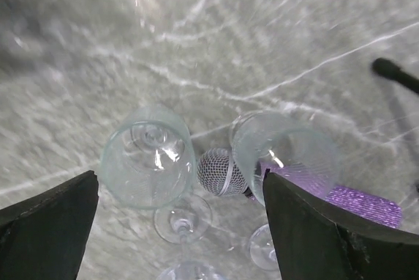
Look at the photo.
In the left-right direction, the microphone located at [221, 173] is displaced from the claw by 3 cm to the right.
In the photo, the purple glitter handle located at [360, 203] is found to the right of the gripper.
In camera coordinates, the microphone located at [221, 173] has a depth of 28 cm.
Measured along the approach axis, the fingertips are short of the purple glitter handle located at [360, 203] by 7 cm.
